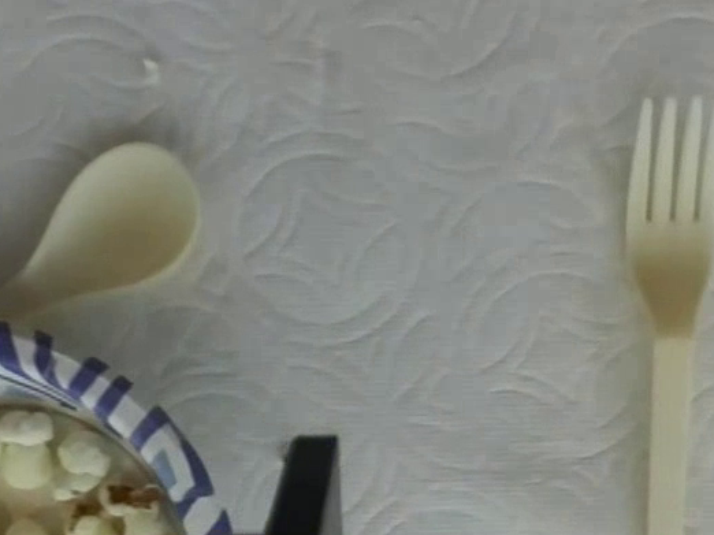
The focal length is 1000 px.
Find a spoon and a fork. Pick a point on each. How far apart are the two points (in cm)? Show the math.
Spoon: at (123, 220), depth ≈ 27.6 cm
Fork: at (670, 197), depth ≈ 26.6 cm
Gap in the image plane ≈ 14.8 cm
Depth gap = 27.6 - 26.6 = 1.0 cm
Total distance = √(gap in the image plane² + depth gap²) = √(14.8² + 1.0²) = 14.8 cm
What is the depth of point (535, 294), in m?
0.274
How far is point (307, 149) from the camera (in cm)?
27.8
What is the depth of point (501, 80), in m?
0.273
